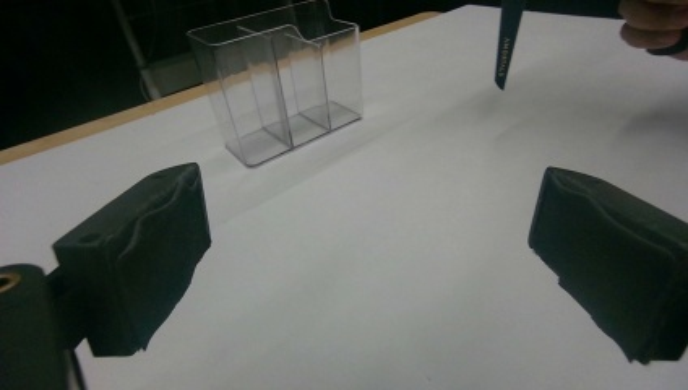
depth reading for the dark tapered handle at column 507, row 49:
27.4 cm
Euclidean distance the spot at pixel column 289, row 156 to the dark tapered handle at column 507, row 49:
19.6 cm
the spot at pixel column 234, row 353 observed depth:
17.0 cm
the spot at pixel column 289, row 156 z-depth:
31.0 cm
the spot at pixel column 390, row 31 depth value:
59.9 cm
